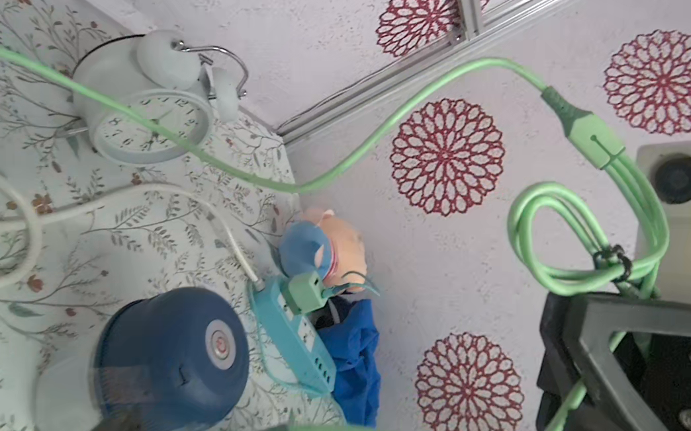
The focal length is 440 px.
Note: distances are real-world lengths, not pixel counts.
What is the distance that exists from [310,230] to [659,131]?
1.893ft

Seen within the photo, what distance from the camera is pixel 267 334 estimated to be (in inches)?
21.54

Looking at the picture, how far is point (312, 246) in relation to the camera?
2.027 ft

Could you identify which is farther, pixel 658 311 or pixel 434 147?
pixel 434 147

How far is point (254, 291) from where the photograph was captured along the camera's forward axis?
0.55 m

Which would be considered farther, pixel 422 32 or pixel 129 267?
pixel 422 32

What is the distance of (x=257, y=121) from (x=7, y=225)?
47.5cm

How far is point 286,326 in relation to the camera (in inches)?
21.35

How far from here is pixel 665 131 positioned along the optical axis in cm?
68.2

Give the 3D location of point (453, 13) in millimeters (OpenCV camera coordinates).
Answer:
(189, -335, 750)

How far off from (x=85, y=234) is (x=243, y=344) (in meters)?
0.16

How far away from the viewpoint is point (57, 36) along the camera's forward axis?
41.2cm

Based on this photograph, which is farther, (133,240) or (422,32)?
(422,32)

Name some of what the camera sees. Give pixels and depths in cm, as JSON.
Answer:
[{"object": "white alarm clock", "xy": [151, 109], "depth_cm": 36.0}]

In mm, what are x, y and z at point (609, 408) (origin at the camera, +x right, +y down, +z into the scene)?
(80, 55, 136)

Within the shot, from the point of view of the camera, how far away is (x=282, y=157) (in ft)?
2.56

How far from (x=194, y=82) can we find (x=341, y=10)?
1.217ft

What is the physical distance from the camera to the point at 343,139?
88.4 cm
